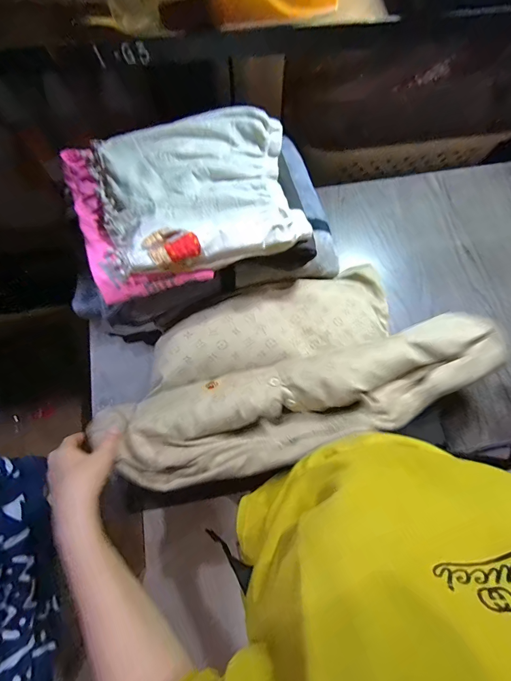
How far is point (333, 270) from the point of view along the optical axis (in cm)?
61.1

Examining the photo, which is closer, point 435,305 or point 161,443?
point 161,443

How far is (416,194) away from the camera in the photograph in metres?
0.75

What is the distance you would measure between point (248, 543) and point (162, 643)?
12.8cm

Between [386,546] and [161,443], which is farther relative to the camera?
[161,443]

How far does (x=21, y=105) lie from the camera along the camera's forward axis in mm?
780

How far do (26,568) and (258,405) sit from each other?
51.9 centimetres

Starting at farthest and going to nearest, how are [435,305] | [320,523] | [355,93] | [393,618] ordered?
1. [355,93]
2. [435,305]
3. [320,523]
4. [393,618]

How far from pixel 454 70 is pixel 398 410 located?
0.90m

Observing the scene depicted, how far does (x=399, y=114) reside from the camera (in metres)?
0.93

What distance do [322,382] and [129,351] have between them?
381 millimetres

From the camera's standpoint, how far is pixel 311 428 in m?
0.49

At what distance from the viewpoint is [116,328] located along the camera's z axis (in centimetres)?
63.1

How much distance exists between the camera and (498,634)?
16.7 cm

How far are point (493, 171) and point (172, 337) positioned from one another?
2.692ft

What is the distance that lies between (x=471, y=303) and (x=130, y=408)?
0.69 m

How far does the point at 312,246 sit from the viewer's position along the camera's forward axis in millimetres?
522

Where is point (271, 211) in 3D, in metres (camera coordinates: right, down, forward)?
(0.024, -0.198, 0.499)

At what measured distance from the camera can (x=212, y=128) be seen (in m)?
0.53

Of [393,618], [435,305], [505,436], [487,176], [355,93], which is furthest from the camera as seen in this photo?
[355,93]

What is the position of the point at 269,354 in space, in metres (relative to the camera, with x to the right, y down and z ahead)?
(0.023, 0.023, 0.543)

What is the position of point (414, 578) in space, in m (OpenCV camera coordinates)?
(0.098, 0.147, 0.200)
